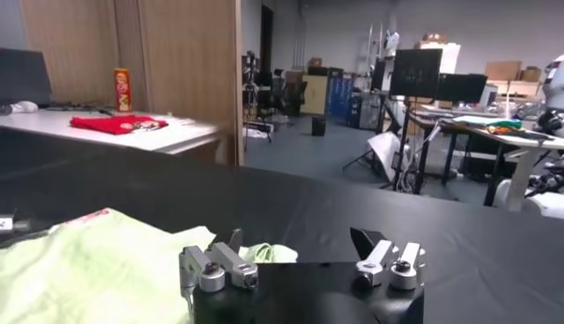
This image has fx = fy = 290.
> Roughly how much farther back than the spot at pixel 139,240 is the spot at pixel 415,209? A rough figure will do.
0.15 meters
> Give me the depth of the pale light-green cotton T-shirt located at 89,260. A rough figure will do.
0.31 meters
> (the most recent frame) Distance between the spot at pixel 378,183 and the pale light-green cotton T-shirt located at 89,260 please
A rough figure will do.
2.98 meters
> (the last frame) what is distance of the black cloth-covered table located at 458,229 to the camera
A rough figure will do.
0.45 meters
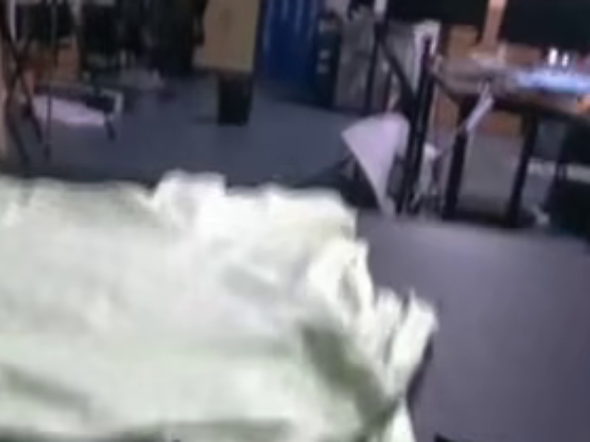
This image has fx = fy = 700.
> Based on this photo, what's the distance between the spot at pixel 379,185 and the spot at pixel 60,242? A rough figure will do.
2.88 meters
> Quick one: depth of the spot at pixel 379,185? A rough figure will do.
3.27 meters
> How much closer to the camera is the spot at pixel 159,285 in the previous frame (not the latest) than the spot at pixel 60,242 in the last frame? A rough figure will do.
0.16 meters
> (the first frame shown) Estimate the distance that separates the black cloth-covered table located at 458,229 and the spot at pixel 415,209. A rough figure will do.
0.07 meters
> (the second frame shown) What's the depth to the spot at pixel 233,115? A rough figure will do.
5.31 meters
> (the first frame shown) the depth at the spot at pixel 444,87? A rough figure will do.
3.49 meters
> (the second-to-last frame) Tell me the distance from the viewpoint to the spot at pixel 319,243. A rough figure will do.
0.39 meters
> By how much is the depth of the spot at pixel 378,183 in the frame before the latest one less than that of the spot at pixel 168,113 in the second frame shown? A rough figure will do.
2.35 meters
